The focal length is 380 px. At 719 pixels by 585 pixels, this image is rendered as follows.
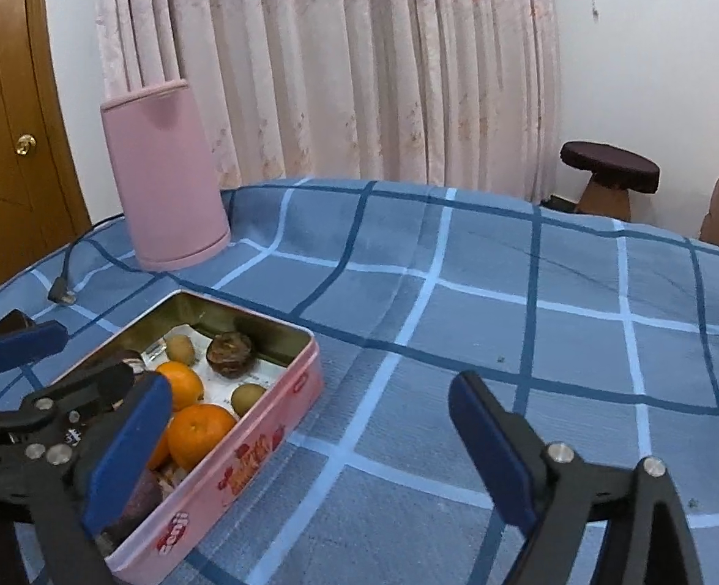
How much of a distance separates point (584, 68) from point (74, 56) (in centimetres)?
263.6

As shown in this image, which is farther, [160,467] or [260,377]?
[260,377]

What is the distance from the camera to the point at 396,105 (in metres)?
1.311

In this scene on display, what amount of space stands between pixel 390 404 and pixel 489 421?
16.8 cm

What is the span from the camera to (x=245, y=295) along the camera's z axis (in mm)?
371

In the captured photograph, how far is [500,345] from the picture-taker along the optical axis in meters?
0.295

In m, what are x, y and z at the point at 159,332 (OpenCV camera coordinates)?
(-0.173, 0.037, 0.293)

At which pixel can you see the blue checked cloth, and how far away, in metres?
[472, 283], 0.364 metres

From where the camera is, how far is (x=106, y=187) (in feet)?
3.019

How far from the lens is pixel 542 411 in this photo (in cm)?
23.5

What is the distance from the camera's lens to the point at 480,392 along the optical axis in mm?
101

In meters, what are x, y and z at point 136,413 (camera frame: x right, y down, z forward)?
(-0.057, 0.033, 0.082)

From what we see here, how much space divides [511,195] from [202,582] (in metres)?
2.276

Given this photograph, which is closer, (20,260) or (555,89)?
(20,260)

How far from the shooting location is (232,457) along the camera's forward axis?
18.2cm

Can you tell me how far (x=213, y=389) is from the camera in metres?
0.265

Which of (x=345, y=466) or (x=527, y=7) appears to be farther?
(x=527, y=7)

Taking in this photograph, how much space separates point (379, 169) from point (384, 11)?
0.633 metres
